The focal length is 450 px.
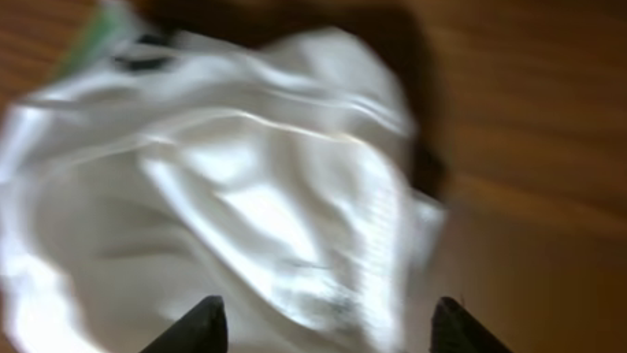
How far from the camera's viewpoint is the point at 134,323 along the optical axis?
20.2 centimetres

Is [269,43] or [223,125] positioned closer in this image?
[223,125]

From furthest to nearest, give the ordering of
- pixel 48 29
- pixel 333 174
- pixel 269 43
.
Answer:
1. pixel 48 29
2. pixel 269 43
3. pixel 333 174

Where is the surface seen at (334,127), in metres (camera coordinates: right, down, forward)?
(0.009, -0.019, 0.177)

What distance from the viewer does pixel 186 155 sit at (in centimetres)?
19.8

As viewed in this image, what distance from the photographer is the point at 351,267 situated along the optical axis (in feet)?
0.645

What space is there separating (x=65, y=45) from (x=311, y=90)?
16.2cm

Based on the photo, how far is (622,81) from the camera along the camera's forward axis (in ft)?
0.649

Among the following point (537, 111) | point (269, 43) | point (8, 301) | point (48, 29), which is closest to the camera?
point (537, 111)

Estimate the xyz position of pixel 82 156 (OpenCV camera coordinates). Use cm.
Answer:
(-10.1, -0.9, 19.9)

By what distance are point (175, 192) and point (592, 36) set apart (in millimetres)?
203

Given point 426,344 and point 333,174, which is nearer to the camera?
point 333,174

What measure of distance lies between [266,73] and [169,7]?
0.299 ft

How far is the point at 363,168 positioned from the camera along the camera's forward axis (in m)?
0.179

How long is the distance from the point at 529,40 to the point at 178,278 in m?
0.198

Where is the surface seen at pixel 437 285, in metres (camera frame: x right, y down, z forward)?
(0.067, 0.059, 0.238)

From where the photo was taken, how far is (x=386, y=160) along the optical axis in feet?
0.571

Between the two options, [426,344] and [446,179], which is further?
[426,344]

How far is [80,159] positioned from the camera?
0.199 m

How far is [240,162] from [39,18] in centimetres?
16.2

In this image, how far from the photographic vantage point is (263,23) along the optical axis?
227mm

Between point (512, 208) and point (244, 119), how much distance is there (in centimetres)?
14.0

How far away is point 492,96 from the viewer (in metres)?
0.211
